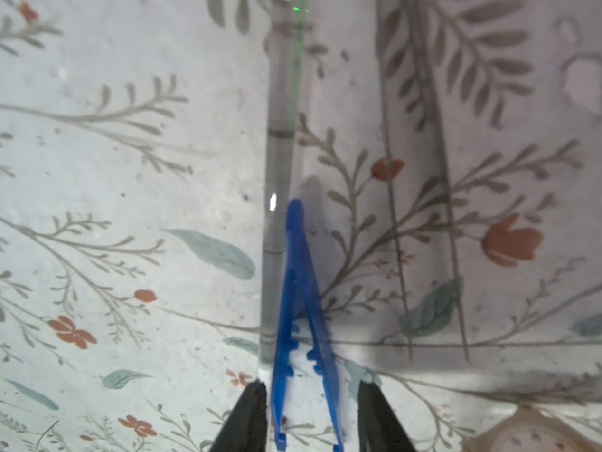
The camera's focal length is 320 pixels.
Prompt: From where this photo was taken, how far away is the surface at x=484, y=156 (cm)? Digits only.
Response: 6.1

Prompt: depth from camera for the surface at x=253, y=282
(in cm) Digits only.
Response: 9.4

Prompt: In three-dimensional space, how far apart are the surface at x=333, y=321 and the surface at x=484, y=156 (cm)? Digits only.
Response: 5.8

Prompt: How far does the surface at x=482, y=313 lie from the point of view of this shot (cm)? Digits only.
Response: 8.1

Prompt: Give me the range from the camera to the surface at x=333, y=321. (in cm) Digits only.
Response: 9.5

